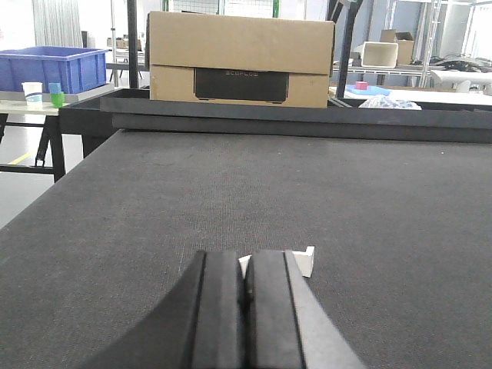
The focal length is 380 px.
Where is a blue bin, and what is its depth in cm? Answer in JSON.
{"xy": [54, 68], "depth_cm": 141.6}
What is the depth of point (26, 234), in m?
0.46
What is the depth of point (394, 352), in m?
0.31
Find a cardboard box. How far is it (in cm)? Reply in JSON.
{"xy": [239, 58], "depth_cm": 93.1}
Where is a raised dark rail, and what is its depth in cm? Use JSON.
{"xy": [307, 118], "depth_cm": 95.2}
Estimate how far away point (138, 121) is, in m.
0.94
